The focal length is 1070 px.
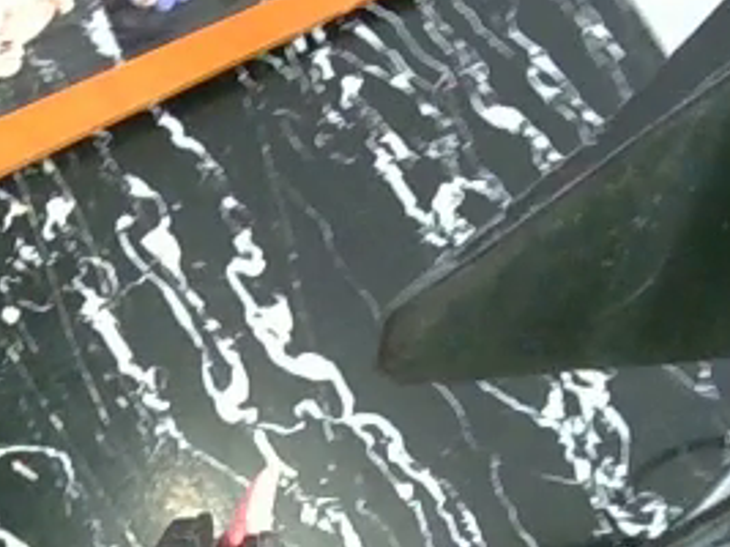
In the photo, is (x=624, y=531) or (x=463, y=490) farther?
(x=624, y=531)

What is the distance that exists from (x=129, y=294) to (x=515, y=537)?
216 millimetres

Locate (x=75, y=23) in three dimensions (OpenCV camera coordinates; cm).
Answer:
(-13.4, -11.4, 49.6)

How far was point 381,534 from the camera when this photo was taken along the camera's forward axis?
46.9 cm

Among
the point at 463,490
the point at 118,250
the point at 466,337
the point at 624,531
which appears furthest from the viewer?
the point at 624,531

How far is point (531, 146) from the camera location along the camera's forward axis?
639 millimetres

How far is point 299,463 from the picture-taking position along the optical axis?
1.516ft

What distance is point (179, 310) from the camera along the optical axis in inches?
18.21

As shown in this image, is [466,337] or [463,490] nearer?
[466,337]

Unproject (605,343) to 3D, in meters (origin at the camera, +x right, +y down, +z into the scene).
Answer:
(0.037, 0.011, 0.173)

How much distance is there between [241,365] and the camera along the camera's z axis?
468 millimetres

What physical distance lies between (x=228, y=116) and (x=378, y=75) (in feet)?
0.342

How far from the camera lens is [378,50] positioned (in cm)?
60.2

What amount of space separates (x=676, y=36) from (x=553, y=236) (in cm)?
65.2

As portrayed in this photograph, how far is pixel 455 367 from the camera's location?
164 millimetres

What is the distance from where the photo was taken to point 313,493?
45.9cm

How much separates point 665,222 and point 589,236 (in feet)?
0.040

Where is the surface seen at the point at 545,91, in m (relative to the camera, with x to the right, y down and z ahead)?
(0.105, -0.106, 0.666)

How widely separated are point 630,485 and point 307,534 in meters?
0.201

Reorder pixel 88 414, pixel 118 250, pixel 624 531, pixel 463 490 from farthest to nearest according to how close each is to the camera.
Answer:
pixel 624 531 → pixel 463 490 → pixel 118 250 → pixel 88 414

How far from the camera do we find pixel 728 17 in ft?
0.521

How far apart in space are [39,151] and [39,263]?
1.79 inches

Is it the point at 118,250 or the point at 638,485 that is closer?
the point at 118,250
